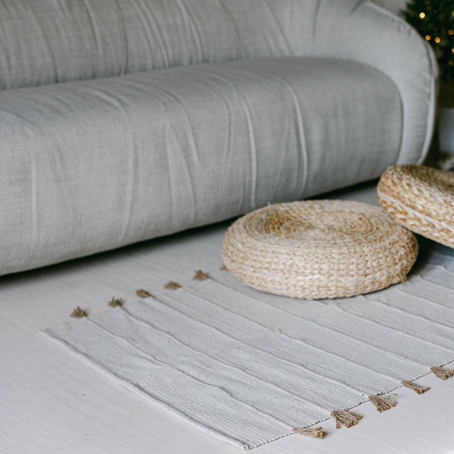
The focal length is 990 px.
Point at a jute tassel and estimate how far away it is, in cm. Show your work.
Pixel: (310, 431)
Edges: (292, 429), (326, 433)
Span in pixels = sqrt((326 - 292)**2 + (433 - 429)**2) = 34 px
True span ~ 7.0 cm
Distance = focal length * true span / span in pixels = 990 * 7.0 / 34 = 203.8 cm
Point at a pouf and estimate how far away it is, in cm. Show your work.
Pixel: (319, 249)
Edges: (222, 249), (417, 250)
Span in pixels = sqrt((417 - 222)**2 + (250 - 249)**2) = 195 px
True span ~ 51.7 cm
Distance = focal length * true span / span in pixels = 990 * 51.7 / 195 = 262.5 cm
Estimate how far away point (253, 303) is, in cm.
263.2
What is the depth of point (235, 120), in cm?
302.0
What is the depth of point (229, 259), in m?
2.72
